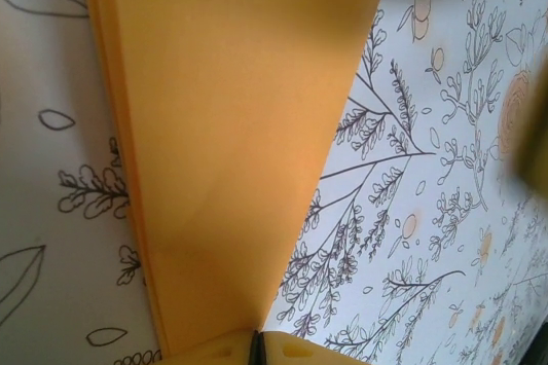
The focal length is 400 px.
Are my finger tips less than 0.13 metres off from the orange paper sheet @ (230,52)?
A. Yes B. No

A

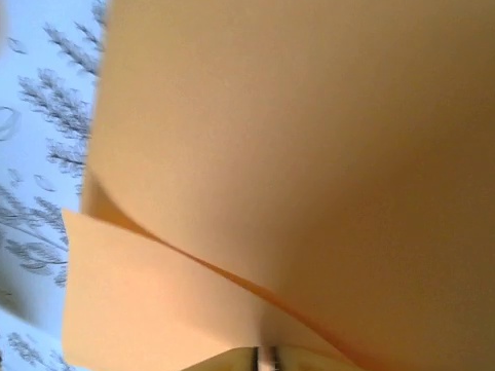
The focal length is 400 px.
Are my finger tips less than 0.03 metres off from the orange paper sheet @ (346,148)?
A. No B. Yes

A

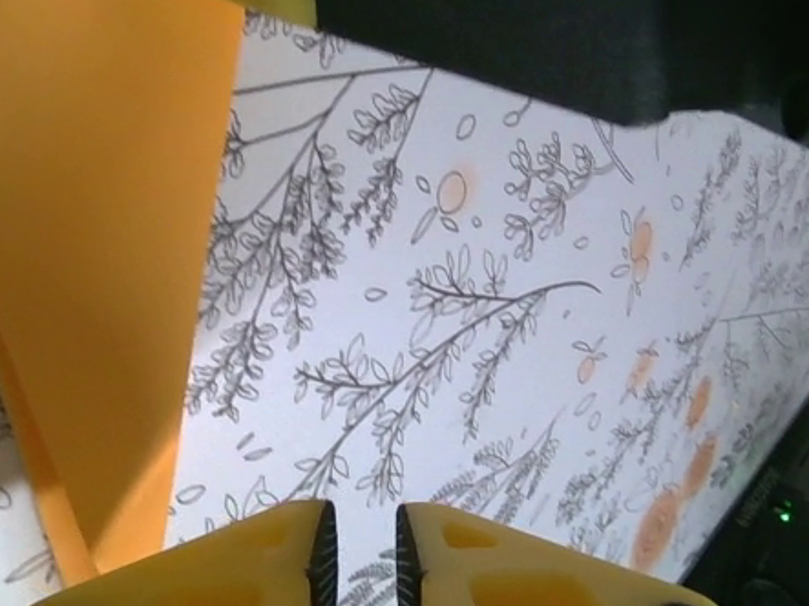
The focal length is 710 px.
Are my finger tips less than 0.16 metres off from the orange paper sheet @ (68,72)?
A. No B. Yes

B

